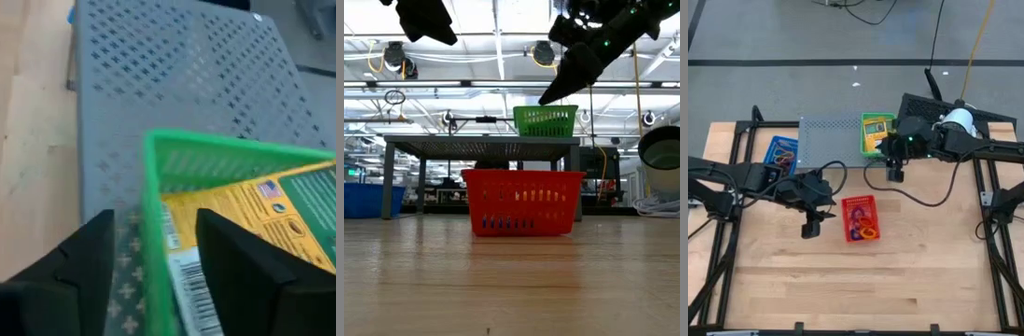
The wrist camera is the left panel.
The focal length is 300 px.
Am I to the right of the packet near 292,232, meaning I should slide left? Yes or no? no
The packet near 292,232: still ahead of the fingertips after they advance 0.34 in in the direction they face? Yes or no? yes
